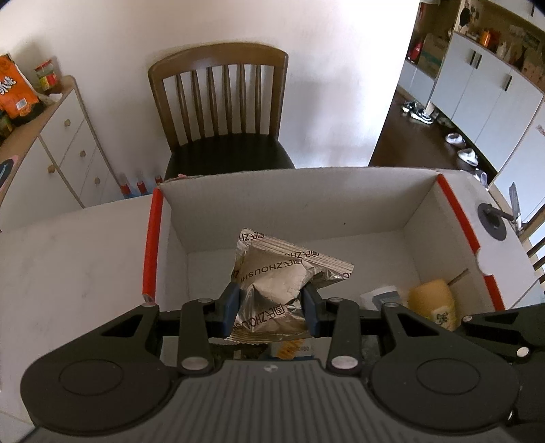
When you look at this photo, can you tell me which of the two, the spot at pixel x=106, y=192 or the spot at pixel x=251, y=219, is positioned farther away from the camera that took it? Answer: spot at pixel x=106, y=192
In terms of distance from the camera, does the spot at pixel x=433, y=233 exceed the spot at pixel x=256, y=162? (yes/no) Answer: No
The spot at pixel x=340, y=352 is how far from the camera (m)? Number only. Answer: 0.069
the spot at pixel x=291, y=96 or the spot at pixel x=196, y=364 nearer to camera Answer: spot at pixel x=196, y=364
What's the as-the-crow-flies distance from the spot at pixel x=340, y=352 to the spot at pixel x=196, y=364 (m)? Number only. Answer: 0.040
